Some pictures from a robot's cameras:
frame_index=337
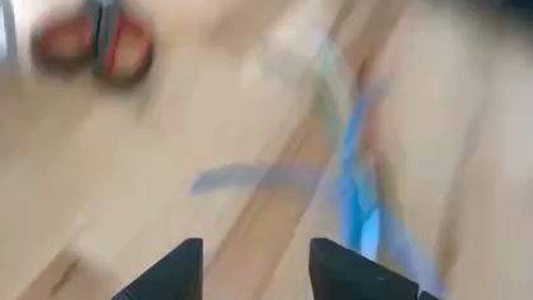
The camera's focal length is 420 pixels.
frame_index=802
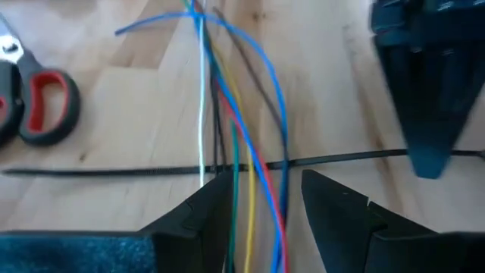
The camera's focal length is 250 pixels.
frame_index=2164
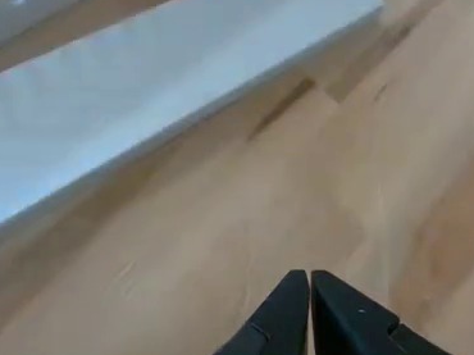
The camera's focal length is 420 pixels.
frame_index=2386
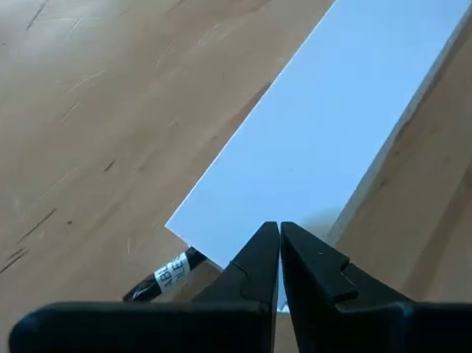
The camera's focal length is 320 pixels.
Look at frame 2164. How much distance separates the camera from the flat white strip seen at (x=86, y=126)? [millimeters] 157
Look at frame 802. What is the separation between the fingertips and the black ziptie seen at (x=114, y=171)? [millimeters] 98
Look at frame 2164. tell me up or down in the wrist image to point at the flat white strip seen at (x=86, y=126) up
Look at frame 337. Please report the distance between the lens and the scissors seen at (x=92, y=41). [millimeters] 252
